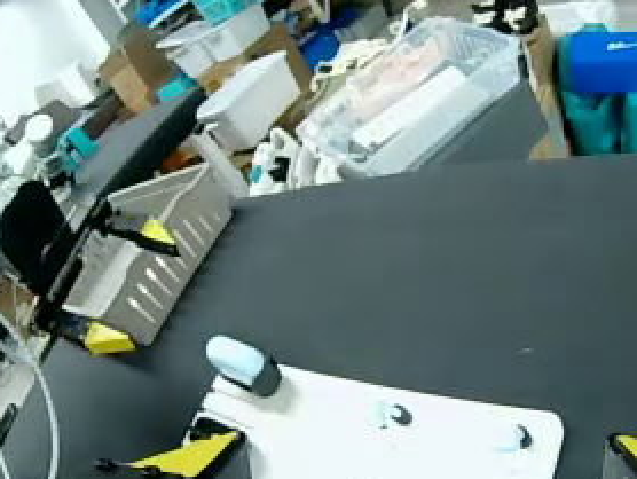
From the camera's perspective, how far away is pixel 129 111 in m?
3.676

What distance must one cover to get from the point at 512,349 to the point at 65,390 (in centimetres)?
62.0

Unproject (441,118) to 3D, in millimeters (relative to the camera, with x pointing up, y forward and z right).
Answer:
(190, 715, 184)

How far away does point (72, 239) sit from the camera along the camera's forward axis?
1.293ft

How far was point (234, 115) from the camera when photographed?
179.5 centimetres

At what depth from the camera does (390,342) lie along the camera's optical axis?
35.3 cm

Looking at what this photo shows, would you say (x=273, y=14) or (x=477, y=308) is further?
(x=273, y=14)

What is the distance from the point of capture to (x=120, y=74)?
336.2 cm

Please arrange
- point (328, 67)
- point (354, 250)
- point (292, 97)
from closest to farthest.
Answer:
1. point (354, 250)
2. point (328, 67)
3. point (292, 97)

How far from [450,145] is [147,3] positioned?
15.913 ft

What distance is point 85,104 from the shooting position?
4287 millimetres

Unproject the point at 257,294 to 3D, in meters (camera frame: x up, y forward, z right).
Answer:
(-0.056, 0.496, -0.064)

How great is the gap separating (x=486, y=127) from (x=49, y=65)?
4.899m

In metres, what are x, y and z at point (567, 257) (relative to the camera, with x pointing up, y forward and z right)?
(-0.012, 0.314, 0.177)

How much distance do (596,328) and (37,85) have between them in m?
5.127

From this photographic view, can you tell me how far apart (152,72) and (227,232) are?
3278 millimetres

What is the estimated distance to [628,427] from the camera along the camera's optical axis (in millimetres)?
209

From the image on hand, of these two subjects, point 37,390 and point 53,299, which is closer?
point 53,299

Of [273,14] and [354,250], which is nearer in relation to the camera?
[354,250]

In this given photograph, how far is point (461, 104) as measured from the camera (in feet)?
2.362

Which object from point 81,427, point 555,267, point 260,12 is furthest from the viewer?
point 260,12

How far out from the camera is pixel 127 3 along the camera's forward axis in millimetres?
4553

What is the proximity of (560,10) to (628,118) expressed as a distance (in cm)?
51.3
